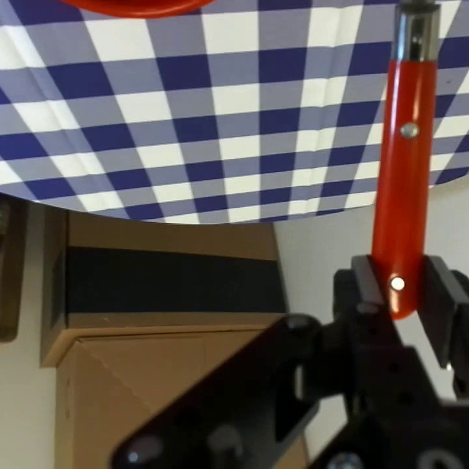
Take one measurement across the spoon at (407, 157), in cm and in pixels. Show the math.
Real size ≈ 1.6 cm
Endpoints: (380, 155), (430, 160)
Size in the image = √((430 - 380)² + (160 - 155)²) = 50 px
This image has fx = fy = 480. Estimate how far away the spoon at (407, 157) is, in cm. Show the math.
Distance from the camera = focal length · real size / size in the image = 480 · 1.6 / 50 = 15.4 cm
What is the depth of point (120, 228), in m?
1.11
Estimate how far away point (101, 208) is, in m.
0.60
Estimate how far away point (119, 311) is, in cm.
103.8
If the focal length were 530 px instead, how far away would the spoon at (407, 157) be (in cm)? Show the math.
Distance from the camera = focal length · real size / size in the image = 530 · 1.6 / 50 = 17.0 cm
